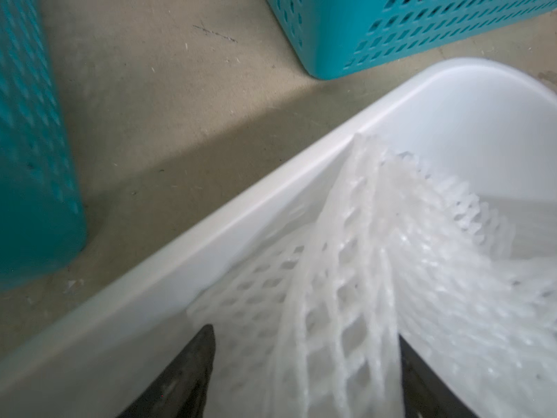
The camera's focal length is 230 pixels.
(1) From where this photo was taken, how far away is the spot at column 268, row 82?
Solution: Along the camera's viewing axis, the spot at column 268, row 82 is 15.5cm out.
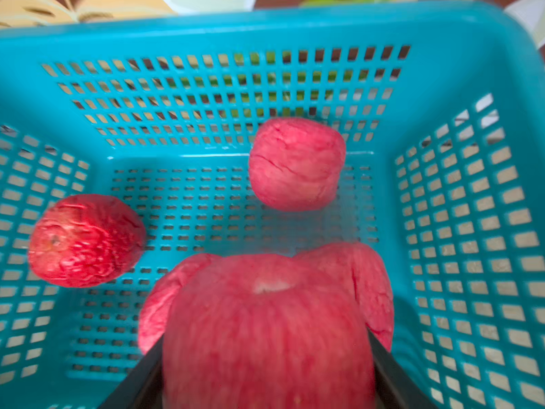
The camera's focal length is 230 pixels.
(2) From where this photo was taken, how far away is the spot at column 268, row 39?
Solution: Along the camera's viewing axis, the spot at column 268, row 39 is 14.2cm out.
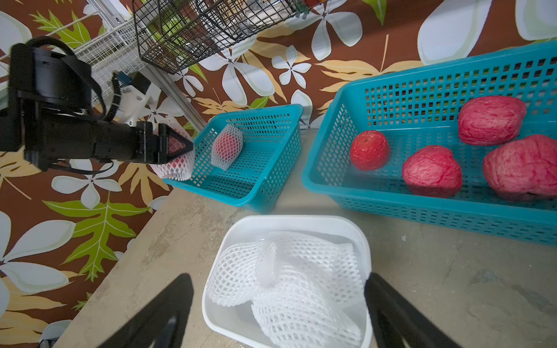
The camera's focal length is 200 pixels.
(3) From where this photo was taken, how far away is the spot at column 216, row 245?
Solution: Along the camera's viewing axis, the spot at column 216, row 245 is 44.4cm out.
